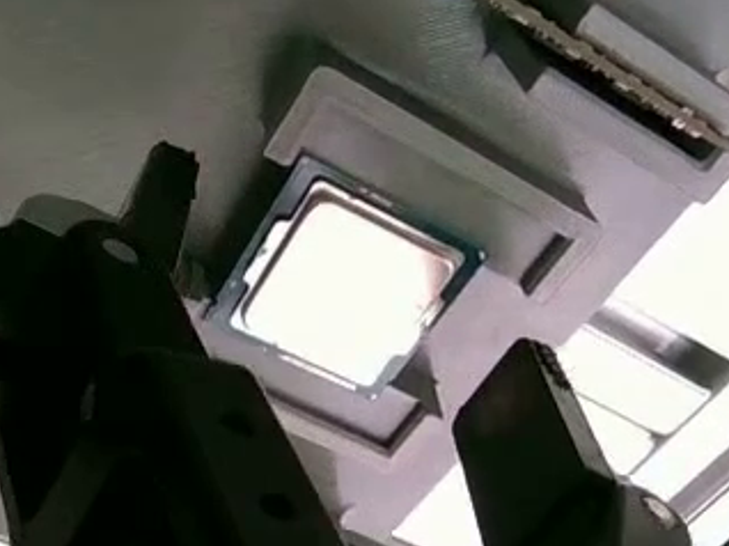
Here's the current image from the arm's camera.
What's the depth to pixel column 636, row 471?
21.4 centimeters
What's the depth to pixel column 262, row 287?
15.8 centimeters
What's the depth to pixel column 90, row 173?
15.8 centimeters
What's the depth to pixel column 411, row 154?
15.1 centimeters
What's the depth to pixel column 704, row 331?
19.6 centimeters
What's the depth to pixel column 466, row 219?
15.9 centimeters
